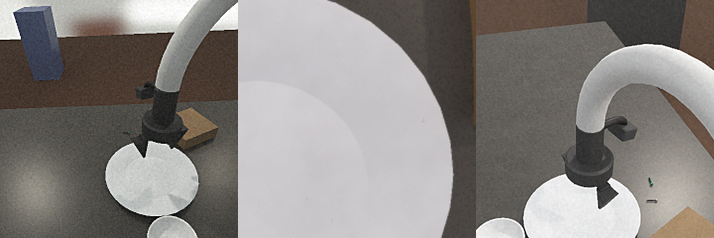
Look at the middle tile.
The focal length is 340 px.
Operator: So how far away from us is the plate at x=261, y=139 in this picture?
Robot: Maybe 18.5 cm.
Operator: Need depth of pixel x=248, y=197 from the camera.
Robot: I'd say 18.7 cm.
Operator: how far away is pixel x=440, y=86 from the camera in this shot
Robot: Pixel x=440, y=86 sits about 20.5 cm away.
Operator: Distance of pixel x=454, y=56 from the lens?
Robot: Depth: 20.4 cm.
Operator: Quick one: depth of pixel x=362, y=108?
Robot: 18.9 cm or so.
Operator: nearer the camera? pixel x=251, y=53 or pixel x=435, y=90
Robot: Should be pixel x=251, y=53.
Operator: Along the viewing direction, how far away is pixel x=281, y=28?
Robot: Somewhere near 17.0 cm.
